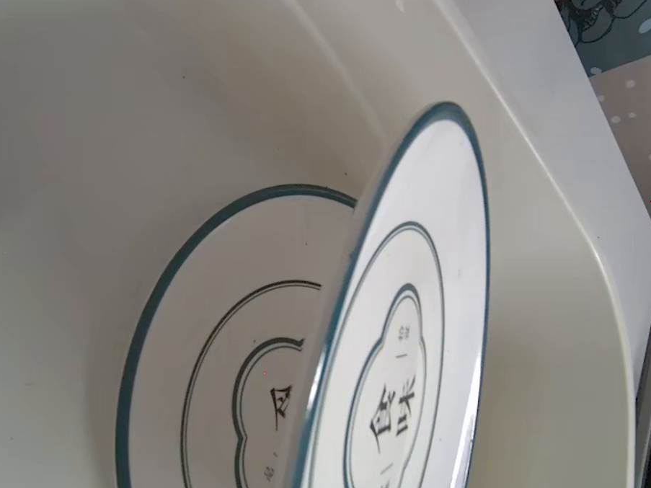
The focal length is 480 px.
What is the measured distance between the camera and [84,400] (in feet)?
0.509

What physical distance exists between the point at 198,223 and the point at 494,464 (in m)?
0.186

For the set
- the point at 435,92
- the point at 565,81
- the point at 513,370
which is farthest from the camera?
the point at 565,81

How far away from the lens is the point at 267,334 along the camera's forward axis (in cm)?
20.3

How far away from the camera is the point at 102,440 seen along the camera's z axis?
0.516 feet

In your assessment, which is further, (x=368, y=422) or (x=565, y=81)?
(x=565, y=81)

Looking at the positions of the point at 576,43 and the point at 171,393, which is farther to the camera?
the point at 576,43

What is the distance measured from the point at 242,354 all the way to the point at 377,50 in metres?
0.121

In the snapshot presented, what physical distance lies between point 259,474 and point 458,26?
0.173 metres

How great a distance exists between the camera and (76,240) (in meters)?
0.161

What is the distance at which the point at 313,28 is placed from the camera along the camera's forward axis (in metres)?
0.188

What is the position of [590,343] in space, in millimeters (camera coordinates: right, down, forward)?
(121, 44, 241)

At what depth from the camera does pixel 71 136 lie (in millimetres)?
166

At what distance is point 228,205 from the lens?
206 millimetres

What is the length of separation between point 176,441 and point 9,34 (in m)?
0.146

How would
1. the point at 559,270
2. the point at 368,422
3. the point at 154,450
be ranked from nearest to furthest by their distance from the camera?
the point at 368,422 → the point at 154,450 → the point at 559,270

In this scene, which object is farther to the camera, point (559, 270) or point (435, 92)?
point (559, 270)

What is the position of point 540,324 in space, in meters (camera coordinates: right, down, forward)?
(0.103, 0.037, 0.252)

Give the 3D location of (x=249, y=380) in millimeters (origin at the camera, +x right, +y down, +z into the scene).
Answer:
(-32, 52, 195)

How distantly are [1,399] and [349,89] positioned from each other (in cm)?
16.4

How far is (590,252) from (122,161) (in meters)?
0.200

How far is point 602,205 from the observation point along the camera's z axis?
481mm

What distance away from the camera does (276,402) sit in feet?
0.662
